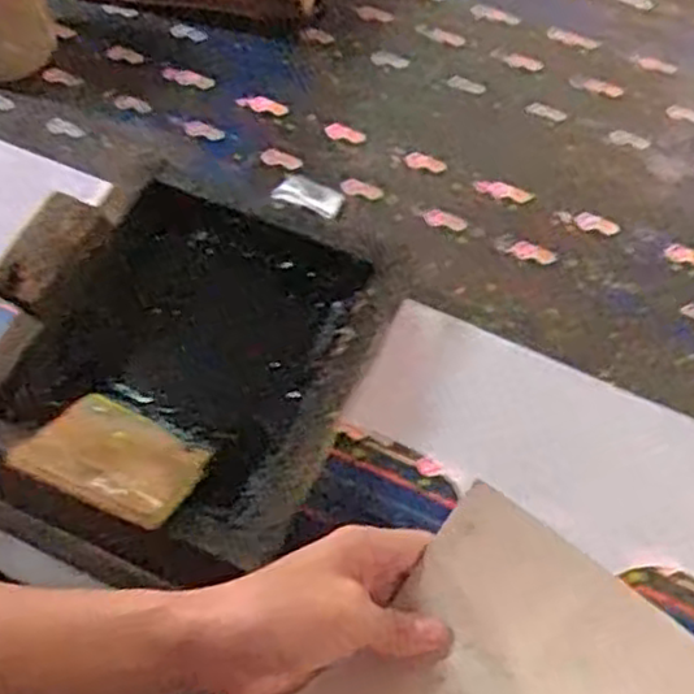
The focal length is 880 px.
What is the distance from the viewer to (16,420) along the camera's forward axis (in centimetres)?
60.3

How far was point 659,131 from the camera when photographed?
2.548ft

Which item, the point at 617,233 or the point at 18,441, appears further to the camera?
the point at 617,233

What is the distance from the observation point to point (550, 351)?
2.233ft

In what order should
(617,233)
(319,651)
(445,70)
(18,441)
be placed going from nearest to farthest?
(319,651) → (18,441) → (617,233) → (445,70)

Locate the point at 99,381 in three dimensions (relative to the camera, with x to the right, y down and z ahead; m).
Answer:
(-0.180, 0.025, 0.633)

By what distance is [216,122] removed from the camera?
2.494 ft

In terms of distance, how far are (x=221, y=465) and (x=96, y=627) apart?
196 mm

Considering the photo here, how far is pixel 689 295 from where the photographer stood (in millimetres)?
700

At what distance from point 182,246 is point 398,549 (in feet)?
1.057

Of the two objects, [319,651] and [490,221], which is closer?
[319,651]

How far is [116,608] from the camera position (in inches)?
16.70

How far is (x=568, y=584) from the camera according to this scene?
1.385ft

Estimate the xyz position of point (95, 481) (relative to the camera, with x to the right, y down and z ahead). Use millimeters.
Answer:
(-155, 83, 541)

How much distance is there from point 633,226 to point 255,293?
32.1 cm

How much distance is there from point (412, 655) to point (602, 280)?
15.17 inches

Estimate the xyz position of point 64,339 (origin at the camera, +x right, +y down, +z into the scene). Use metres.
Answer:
(-0.203, -0.005, 0.624)

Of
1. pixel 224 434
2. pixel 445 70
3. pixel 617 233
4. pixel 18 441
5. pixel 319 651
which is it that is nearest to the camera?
pixel 319 651

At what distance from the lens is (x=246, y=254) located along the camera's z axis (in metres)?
0.684

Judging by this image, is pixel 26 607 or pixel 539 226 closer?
pixel 26 607

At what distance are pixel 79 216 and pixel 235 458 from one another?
0.705 ft

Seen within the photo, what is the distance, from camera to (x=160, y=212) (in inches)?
26.48

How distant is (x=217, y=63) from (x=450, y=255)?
1.025 ft
